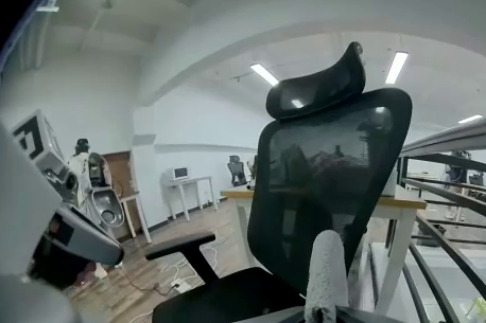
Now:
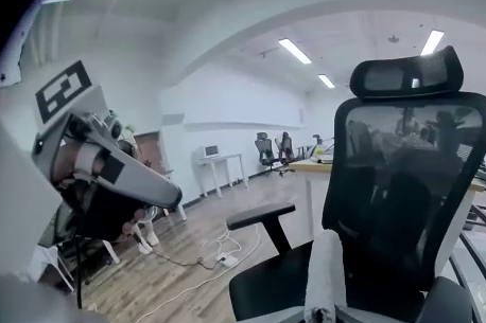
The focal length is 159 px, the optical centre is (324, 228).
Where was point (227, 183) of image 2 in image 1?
[197, 206]
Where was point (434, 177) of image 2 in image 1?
[337, 198]
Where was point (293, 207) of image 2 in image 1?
[214, 235]
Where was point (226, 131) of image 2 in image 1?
[198, 153]
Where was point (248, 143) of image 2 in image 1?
[220, 166]
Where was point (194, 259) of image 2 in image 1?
[152, 285]
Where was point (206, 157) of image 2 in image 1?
[175, 179]
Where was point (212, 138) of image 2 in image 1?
[183, 159]
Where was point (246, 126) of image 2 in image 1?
[218, 149]
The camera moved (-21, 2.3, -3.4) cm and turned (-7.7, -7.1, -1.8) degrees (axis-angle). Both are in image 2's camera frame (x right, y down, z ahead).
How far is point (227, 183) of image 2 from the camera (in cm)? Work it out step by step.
Match in image 1: (197, 206)
Lens distortion: too large to triangulate
Estimated depth ≈ 329.6 cm
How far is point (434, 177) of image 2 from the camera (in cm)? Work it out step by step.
Match in image 1: (337, 198)
Lens distortion: too large to triangulate
Estimated depth ≈ 35.1 cm
